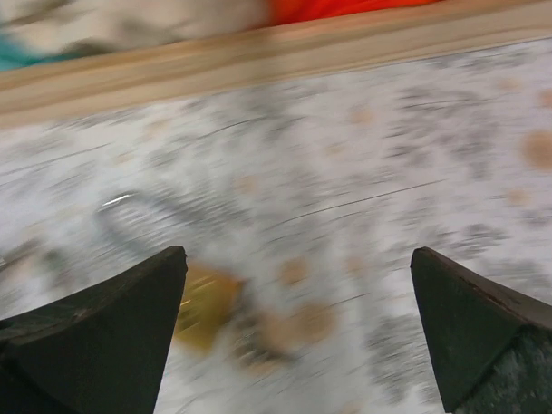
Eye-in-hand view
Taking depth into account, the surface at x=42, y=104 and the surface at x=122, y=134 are 0.07 m apart.
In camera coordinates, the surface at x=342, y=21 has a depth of 0.31 m.
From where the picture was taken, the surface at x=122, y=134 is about 0.34 m away.
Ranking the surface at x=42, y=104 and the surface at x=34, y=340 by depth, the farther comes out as the surface at x=42, y=104.
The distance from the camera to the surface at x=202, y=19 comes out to 0.31 m.
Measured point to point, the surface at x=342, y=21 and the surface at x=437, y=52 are 0.10 m apart.
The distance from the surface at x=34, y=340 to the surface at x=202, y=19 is 0.30 m.
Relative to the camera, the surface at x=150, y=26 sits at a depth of 0.31 m.
